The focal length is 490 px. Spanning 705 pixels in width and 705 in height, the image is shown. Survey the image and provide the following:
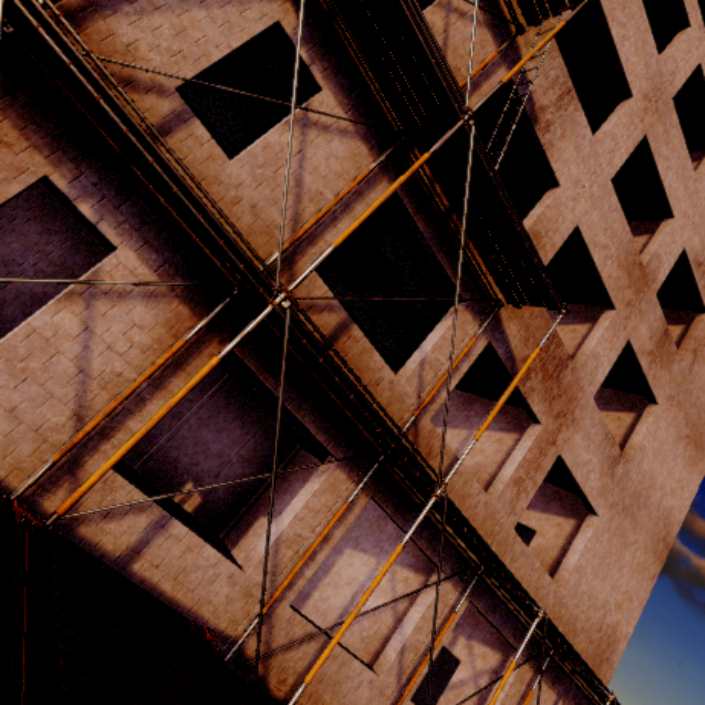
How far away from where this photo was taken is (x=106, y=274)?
633 cm

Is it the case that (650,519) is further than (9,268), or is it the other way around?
(650,519)

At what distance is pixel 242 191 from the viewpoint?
7.06 m

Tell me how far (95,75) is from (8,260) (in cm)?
996

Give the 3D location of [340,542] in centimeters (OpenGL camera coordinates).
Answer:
(-29, -491, -1359)

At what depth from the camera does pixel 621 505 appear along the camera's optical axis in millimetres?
14312

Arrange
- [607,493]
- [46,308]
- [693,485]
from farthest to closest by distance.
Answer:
[693,485] > [607,493] > [46,308]

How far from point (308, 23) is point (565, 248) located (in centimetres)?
913

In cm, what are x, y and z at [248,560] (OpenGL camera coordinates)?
(-165, -328, -834)

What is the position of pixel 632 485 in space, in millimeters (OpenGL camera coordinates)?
(8170, -3794, -14516)

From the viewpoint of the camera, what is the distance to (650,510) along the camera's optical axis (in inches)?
603

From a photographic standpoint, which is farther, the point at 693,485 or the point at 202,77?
the point at 693,485

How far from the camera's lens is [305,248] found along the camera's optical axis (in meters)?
7.75

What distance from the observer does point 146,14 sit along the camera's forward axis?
6.00 metres

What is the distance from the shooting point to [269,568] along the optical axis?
27.4 feet

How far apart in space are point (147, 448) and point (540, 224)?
12417mm

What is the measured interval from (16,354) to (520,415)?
36.1 feet

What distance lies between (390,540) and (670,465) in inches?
382

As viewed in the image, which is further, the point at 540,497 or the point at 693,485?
the point at 693,485

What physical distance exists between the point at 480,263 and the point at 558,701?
466 inches

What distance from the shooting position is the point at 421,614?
34.3ft

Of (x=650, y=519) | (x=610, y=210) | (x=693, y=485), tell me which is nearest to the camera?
(x=610, y=210)

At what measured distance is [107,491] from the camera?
683 cm
